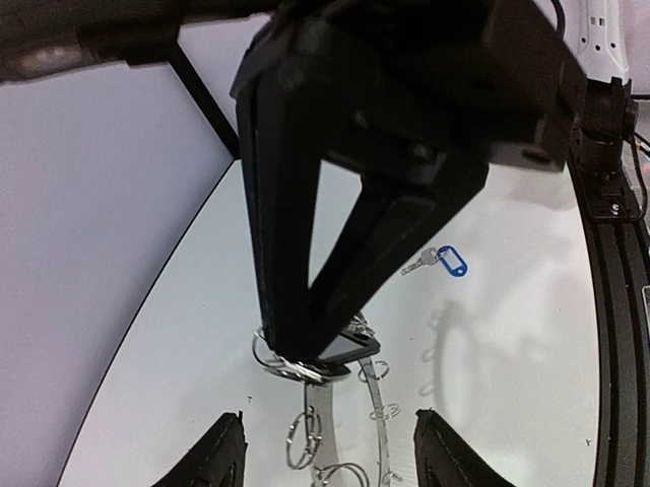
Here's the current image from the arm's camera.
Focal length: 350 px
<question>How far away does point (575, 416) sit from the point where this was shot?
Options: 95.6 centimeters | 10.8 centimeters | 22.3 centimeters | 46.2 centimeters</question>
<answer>22.3 centimeters</answer>
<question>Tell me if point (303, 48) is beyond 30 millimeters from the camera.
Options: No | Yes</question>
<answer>Yes</answer>
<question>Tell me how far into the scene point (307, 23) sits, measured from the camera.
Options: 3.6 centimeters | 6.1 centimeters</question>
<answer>6.1 centimeters</answer>
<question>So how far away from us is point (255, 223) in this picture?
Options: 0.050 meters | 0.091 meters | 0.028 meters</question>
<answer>0.091 meters</answer>
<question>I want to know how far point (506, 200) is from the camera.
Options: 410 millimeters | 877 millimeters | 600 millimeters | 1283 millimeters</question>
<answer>410 millimeters</answer>
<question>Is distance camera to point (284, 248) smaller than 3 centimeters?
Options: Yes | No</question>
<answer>No</answer>
